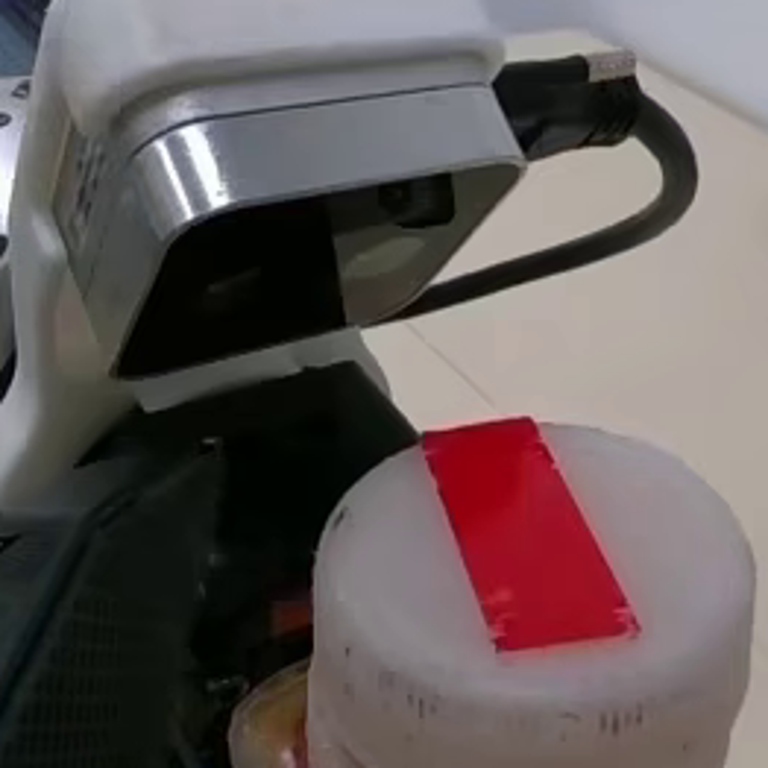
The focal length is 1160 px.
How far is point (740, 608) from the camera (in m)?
0.09
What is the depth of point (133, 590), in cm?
8.1
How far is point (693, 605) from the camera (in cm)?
9.1
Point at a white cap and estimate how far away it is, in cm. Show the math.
Location: (658, 564)
Edges: (314, 658), (747, 678)
Size in the image = √((747 − 314)² + (678 − 658)²) = 433 px
Actual size ≈ 3.5 cm
Distance = focal length × actual size ÷ size in the image = 1160 × 3.5 ÷ 433 = 9.4 cm
